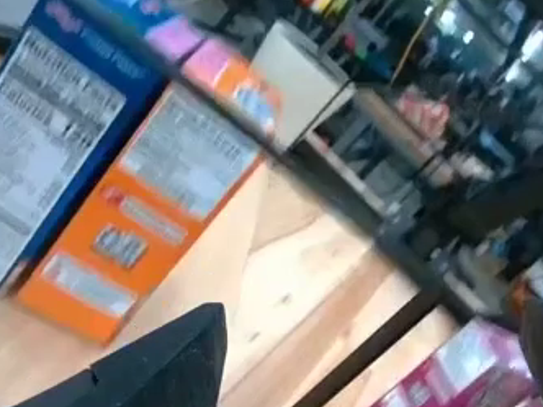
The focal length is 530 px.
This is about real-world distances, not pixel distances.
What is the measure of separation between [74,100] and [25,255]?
6.9cm

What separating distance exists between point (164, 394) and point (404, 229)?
662 millimetres

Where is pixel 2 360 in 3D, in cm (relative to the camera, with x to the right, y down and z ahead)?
(-9.8, 5.8, 20.1)

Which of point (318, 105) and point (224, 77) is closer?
point (224, 77)

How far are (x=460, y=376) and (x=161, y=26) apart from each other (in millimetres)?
310

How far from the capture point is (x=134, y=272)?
0.209m

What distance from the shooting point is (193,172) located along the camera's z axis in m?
0.183

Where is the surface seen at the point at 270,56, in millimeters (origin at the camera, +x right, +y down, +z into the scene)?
(1, -149, 547)

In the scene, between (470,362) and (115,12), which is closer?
(115,12)

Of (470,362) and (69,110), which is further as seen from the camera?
(470,362)

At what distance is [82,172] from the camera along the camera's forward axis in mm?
187

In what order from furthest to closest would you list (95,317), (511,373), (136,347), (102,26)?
(511,373) > (95,317) > (102,26) > (136,347)

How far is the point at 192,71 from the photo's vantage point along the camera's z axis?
173mm

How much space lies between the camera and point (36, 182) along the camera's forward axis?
190mm

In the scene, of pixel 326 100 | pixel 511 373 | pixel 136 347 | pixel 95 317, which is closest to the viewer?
pixel 136 347

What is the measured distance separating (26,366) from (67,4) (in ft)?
0.434

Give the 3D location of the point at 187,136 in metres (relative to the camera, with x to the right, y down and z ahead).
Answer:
(-0.027, -0.022, 0.177)

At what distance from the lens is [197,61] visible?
18.2cm

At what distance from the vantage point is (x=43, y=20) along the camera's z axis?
0.536 feet

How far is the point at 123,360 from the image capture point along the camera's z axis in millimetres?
80

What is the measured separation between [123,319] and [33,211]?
5.7 cm

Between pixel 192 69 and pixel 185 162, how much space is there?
3.0 centimetres

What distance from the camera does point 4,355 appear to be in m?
0.203
